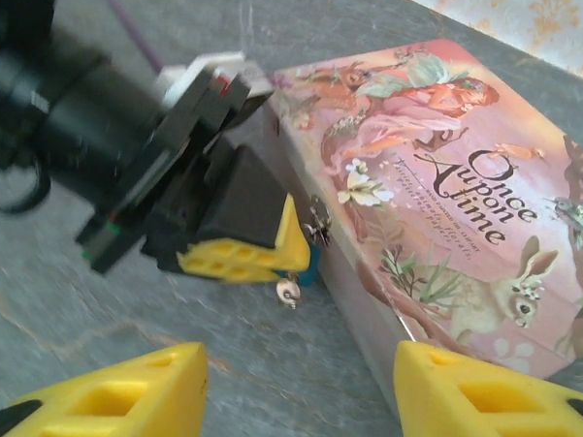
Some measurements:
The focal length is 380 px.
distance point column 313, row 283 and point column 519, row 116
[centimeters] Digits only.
18.6

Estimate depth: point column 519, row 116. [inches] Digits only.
10.2

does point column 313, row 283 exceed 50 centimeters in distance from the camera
no

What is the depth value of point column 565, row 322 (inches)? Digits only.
6.8

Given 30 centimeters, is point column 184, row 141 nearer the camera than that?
yes

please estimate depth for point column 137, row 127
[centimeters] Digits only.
15.1

